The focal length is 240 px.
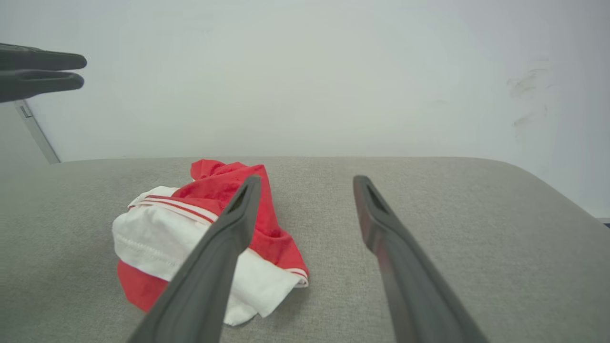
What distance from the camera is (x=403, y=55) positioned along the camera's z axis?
1.672 ft

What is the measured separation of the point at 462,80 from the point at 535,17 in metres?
0.174

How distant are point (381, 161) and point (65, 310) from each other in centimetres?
45.7

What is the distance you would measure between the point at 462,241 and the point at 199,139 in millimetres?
650

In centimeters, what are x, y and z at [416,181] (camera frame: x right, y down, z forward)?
(17.6, 1.9, 36.1)

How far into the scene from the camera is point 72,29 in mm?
559

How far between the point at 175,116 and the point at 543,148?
96.7cm

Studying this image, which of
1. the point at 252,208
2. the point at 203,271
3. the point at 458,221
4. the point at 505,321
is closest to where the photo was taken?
the point at 203,271

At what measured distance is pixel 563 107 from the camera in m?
0.511

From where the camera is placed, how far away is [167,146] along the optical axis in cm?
69.0

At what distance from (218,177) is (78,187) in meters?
0.347

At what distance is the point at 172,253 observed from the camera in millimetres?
178

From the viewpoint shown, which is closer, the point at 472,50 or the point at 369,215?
the point at 369,215

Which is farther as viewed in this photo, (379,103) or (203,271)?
(379,103)

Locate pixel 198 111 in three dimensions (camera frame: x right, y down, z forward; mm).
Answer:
(-286, -157, 628)

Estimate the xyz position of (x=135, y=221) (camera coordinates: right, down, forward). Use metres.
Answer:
(-0.127, 0.040, 0.173)

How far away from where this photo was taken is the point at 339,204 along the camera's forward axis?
0.314 m

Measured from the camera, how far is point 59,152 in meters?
0.760

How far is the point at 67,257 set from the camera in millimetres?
256

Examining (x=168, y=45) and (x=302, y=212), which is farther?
(x=168, y=45)

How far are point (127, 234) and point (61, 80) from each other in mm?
139

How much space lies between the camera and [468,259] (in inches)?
9.15

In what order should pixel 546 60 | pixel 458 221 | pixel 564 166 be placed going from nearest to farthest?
pixel 458 221
pixel 546 60
pixel 564 166
